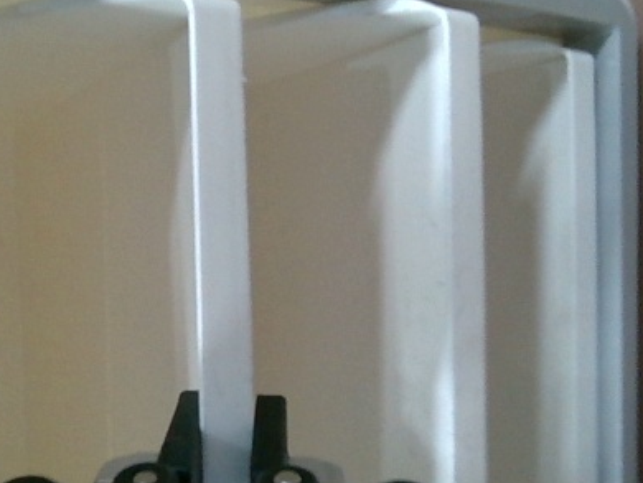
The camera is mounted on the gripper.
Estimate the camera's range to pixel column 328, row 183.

20.4cm

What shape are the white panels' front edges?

They are long, straight, narrow strips.

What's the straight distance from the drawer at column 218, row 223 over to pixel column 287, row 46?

7.5cm

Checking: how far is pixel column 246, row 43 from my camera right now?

18.3cm

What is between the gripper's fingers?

The edge of a white panel

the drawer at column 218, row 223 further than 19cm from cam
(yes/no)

no

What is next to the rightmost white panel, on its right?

A grey frame

